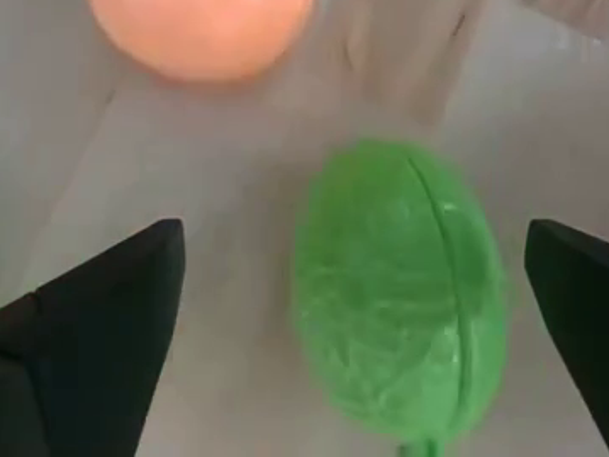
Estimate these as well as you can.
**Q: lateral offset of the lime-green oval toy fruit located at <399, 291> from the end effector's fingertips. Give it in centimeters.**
0.6 cm right

